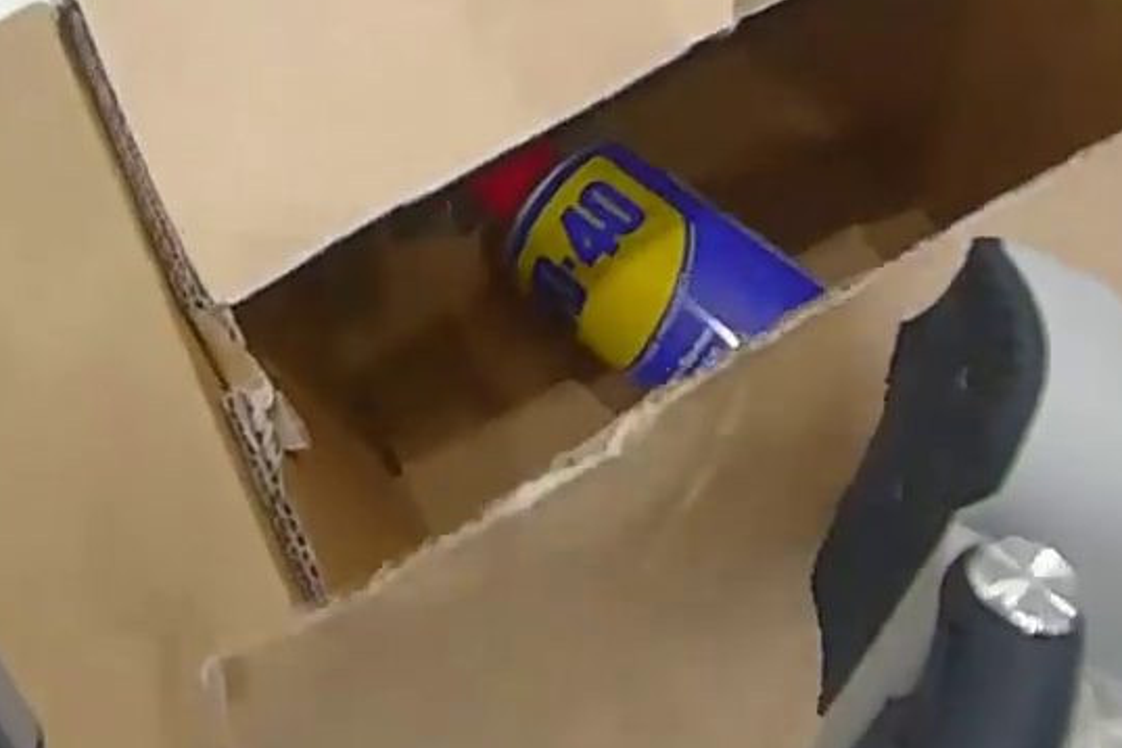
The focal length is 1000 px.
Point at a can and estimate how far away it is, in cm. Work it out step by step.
Pixel: (638, 262)
Edges: (597, 358), (707, 201)
Span in pixels = sqrt((707 - 597)**2 + (358 - 201)**2) = 192 px
Real span ~ 6.1 cm
Depth = focal length * real span / span in pixels = 1000 * 6.1 / 192 = 31.8 cm
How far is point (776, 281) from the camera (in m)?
0.303
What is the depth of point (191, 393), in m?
0.230
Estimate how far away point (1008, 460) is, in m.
0.079
